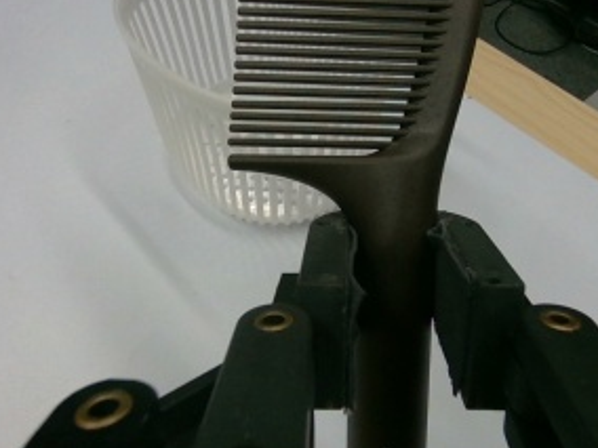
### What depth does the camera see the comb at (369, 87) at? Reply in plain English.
The comb at (369, 87) has a depth from the camera of 9.1 cm.

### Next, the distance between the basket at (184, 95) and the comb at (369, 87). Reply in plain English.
The 3D distance between the basket at (184, 95) and the comb at (369, 87) comes to 12.2 cm.

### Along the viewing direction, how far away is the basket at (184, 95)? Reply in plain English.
The distance between the lens and the basket at (184, 95) is 19.4 cm.

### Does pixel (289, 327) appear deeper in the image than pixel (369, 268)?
No.

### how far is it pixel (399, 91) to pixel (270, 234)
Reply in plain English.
Between pixel (399, 91) and pixel (270, 234), the distance is 17.4 cm.

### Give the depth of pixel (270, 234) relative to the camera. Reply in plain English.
From the lens, pixel (270, 234) is about 25.7 cm away.

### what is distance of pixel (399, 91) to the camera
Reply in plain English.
Pixel (399, 91) has a depth from the camera of 9.0 cm.

